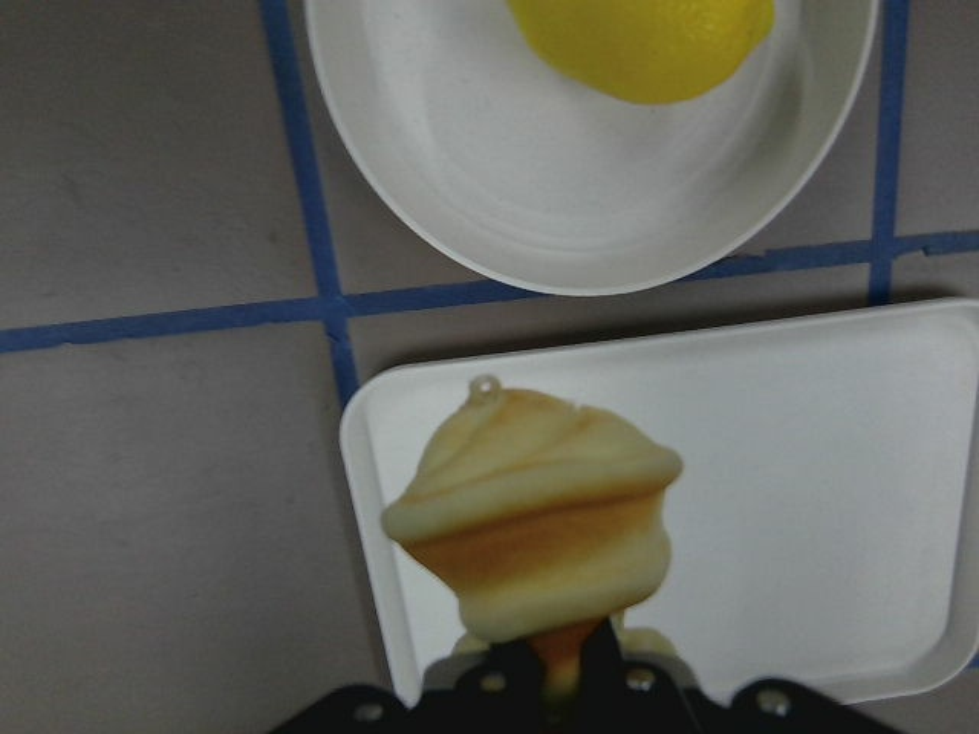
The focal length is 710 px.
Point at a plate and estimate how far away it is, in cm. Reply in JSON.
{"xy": [559, 187], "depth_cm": 29.5}
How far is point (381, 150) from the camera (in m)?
0.268
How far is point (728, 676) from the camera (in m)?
0.391
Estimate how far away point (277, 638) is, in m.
0.379
